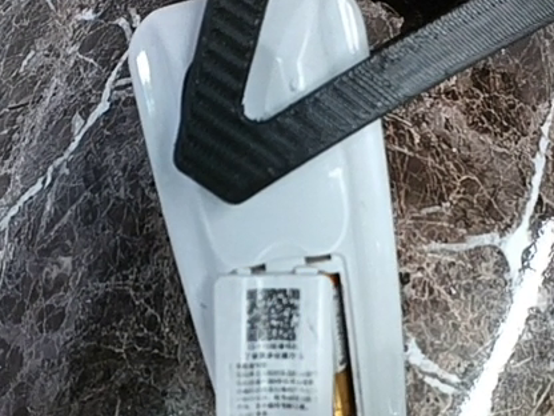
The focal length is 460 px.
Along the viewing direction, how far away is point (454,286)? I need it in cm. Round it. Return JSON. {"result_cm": 19}
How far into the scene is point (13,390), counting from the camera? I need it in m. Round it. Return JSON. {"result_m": 0.20}
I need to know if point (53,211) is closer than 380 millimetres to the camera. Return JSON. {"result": true}
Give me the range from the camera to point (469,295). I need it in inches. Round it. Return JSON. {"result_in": 7}
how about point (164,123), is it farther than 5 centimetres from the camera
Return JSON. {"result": true}
